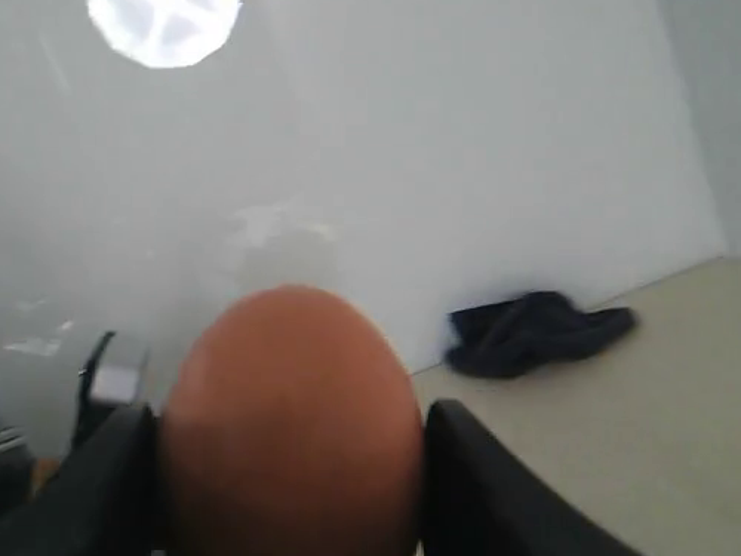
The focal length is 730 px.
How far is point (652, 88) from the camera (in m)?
0.866
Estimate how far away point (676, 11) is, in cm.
81.7
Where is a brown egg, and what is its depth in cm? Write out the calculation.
Location: (291, 421)
Edges: (162, 465), (421, 465)
Size in pixels = 421 − 162 = 259 px
Real size ≈ 3.8 cm
Distance = focal length × real size ÷ size in pixels = 730 × 3.8 ÷ 259 = 10.7 cm
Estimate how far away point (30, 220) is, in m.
0.767
